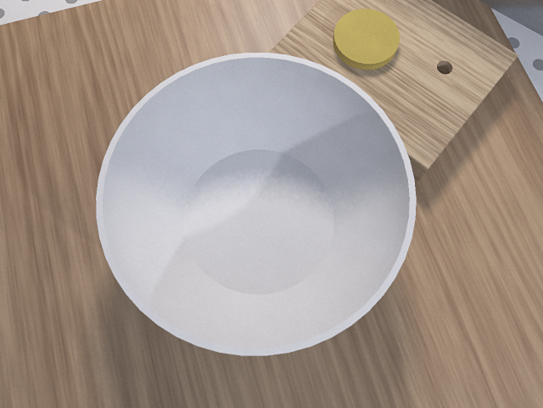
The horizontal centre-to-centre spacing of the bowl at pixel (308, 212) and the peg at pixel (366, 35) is 13 centimetres.
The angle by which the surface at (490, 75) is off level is 0°.
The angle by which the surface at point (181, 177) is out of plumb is 44°.
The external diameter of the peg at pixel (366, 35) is 4 centimetres.
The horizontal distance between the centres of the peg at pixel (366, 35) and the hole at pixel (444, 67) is 5 centimetres.
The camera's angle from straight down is 18°.
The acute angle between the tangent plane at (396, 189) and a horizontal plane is 74°.
